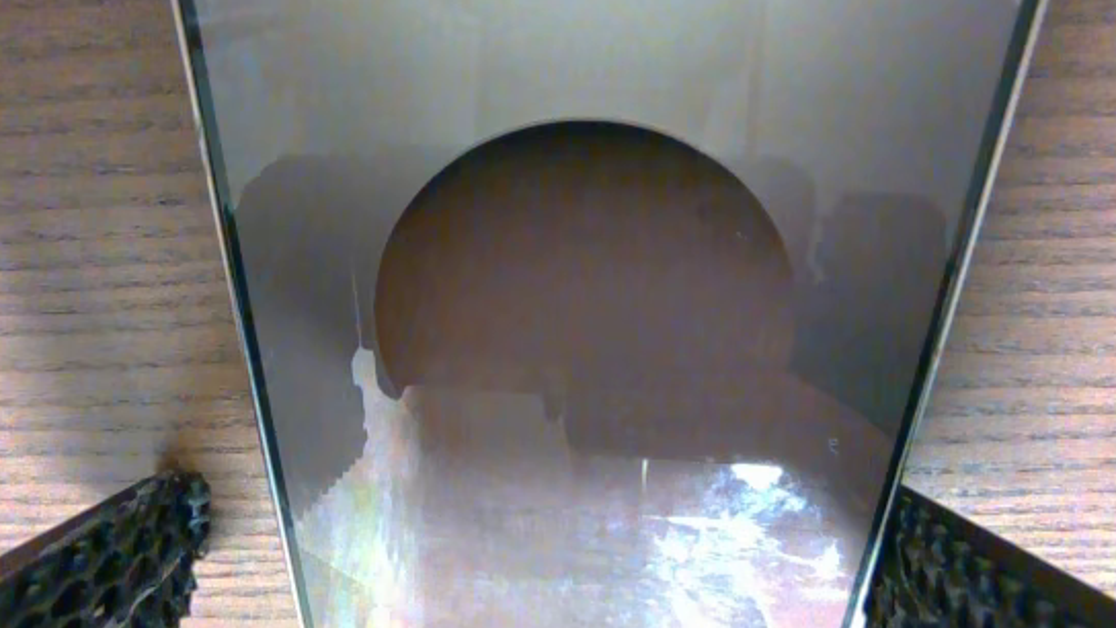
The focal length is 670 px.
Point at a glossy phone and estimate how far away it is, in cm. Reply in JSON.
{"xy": [581, 222], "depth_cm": 7.2}
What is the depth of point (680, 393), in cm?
8.1
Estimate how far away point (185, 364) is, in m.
0.09
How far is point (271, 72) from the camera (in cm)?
6.6
